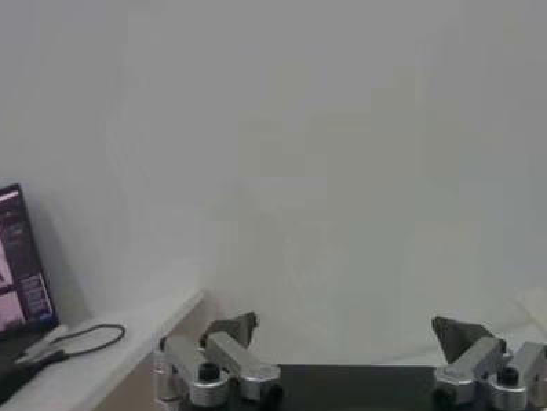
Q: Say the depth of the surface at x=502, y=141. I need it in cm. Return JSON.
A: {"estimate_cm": 61.9}
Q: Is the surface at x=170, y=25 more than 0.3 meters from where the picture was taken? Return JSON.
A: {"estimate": true}
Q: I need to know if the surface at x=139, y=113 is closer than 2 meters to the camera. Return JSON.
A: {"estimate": true}
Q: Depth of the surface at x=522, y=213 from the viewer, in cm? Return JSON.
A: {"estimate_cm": 62.7}
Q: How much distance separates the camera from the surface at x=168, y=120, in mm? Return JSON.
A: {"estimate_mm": 731}
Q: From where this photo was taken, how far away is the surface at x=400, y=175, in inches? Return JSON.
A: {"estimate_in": 26.0}
